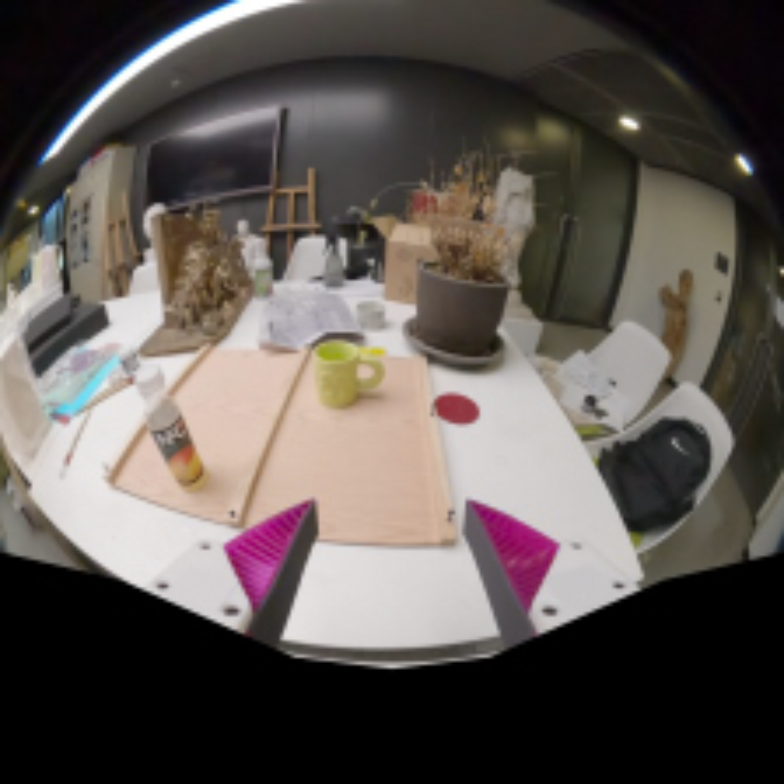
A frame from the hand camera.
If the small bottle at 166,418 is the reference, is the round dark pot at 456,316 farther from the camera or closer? farther
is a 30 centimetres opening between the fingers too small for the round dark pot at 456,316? nope
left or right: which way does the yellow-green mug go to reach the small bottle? left
